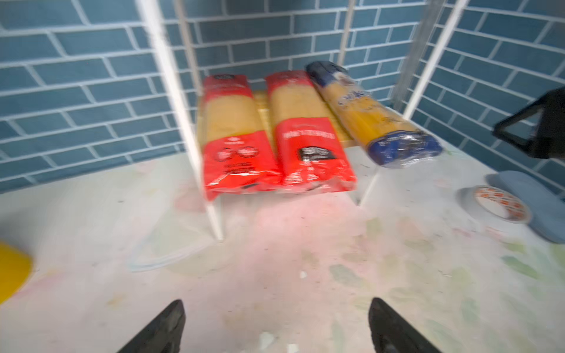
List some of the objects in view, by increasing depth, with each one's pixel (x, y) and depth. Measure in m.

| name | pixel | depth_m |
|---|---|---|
| red noodle package | [239, 158] | 0.217 |
| yellow blue pasta package | [389, 139] | 0.219 |
| red noodle package | [311, 155] | 0.219 |
| tape roll | [496, 208] | 0.389 |

